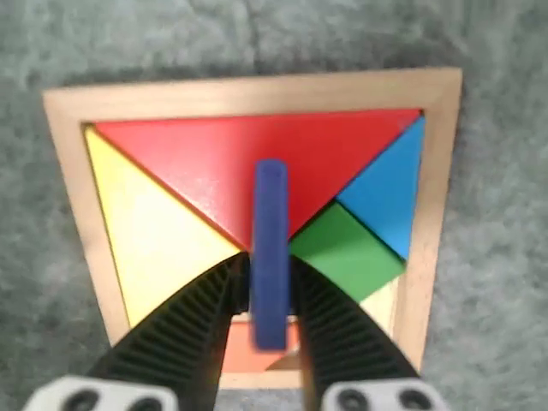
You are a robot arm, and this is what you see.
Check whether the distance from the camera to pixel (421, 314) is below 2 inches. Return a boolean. false
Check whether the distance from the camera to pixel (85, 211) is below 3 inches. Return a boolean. false
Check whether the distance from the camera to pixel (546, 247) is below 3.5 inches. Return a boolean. false
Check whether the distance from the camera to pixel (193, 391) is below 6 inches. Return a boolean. true
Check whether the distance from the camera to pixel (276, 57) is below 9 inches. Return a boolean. true
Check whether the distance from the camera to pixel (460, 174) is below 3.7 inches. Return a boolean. false
